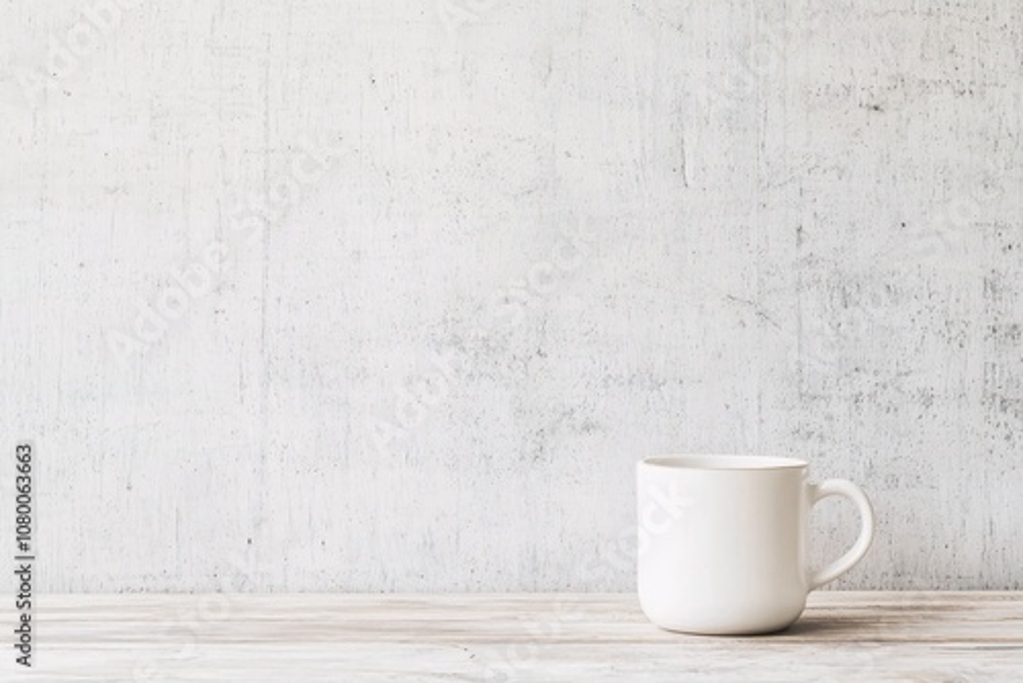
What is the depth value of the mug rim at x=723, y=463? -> 92.7 centimetres
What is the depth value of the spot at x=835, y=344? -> 98.4 centimetres
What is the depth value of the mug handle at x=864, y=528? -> 89.9 centimetres
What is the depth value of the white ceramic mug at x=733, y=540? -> 86.4 centimetres
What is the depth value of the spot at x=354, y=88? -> 98.9 centimetres
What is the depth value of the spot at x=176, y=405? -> 98.7 centimetres
